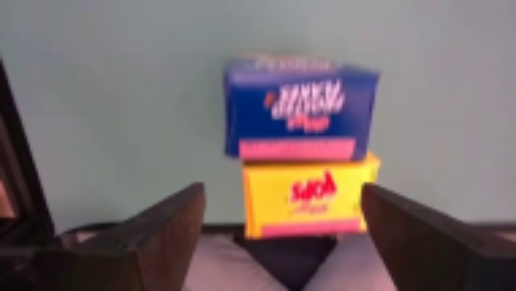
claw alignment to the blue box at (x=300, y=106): right: 0.4 inches; up: 1.2 inches
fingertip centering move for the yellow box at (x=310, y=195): right: 0.7 inches; down: 0.7 inches
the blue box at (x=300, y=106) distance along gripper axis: 1.3 inches
